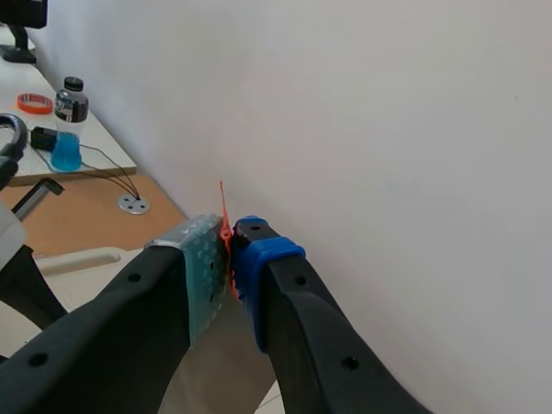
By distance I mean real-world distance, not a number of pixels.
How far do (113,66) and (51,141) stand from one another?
0.978 feet

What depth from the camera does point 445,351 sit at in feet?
2.05

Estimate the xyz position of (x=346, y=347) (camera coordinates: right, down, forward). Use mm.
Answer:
(12, 23, 68)

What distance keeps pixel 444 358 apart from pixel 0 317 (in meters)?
0.59

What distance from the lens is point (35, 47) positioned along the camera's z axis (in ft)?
5.06

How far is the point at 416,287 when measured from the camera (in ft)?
2.11

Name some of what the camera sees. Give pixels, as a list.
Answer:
- thin orange handle [226, 228]

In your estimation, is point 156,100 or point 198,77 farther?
point 156,100

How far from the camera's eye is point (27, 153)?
1001 millimetres

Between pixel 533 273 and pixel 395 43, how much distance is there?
0.37 meters

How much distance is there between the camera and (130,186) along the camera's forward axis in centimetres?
106.3

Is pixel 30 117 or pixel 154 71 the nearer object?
pixel 154 71

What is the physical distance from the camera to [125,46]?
1.12 metres

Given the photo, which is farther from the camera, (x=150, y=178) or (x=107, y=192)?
(x=150, y=178)

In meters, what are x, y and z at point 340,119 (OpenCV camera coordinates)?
(0.106, -0.145, 0.693)

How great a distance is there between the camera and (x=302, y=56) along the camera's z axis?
2.383ft

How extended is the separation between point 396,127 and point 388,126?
0.047 feet

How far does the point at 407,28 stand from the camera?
593 mm
